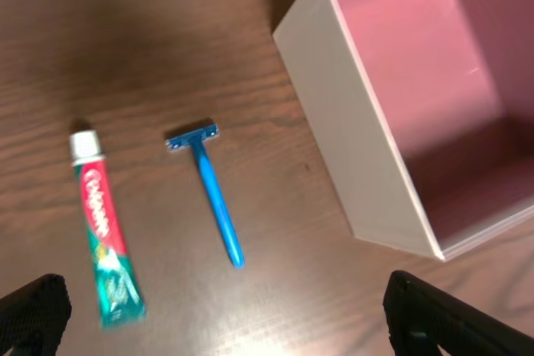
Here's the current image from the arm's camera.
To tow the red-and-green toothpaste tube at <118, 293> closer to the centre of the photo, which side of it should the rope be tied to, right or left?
right

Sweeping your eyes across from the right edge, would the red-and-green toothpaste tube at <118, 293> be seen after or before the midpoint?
after

